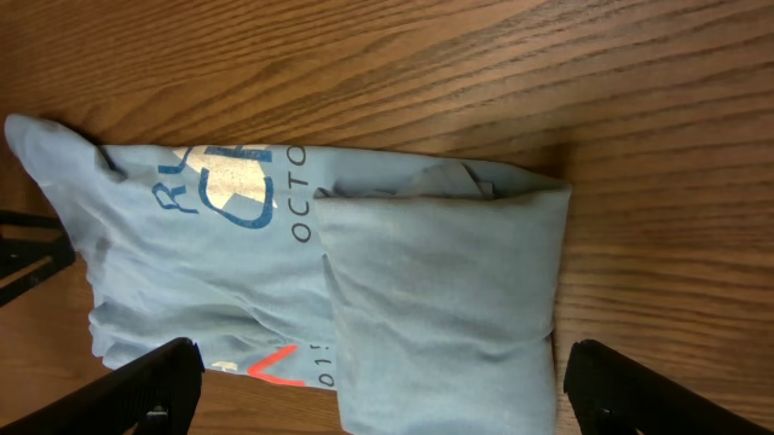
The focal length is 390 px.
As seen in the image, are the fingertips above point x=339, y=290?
no
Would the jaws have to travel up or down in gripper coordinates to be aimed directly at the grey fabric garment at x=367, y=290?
down
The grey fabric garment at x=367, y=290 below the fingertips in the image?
no
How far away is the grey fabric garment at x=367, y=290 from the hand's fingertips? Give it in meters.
0.118
